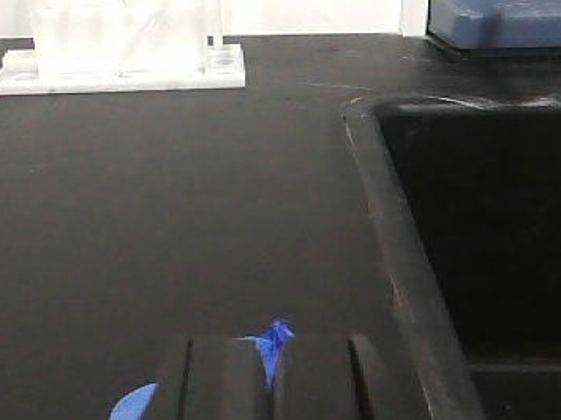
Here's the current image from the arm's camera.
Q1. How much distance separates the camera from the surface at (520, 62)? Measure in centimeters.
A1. It's about 72.3 centimeters away.

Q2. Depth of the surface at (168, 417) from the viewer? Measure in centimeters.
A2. Around 9.6 centimeters.

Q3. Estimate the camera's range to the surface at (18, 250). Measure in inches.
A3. It's roughly 17.6 inches from the lens.

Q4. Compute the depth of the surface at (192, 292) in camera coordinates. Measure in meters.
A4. 0.407 meters from the camera.

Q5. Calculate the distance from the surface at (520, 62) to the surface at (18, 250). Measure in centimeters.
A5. About 48.9 centimeters, straight-line.

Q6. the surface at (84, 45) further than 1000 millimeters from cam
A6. No.

